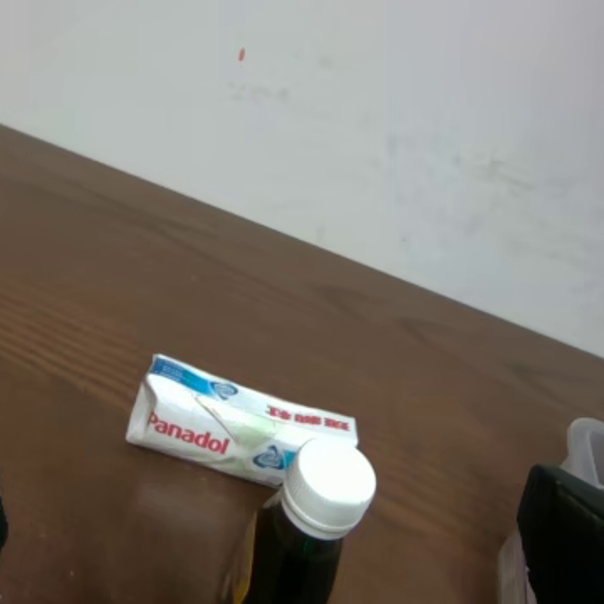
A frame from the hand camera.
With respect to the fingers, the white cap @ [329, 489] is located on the right.
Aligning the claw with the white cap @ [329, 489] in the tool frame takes 2.8 centimetres right and 6.4 centimetres down.
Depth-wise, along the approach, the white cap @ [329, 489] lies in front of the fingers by 6.6 centimetres.
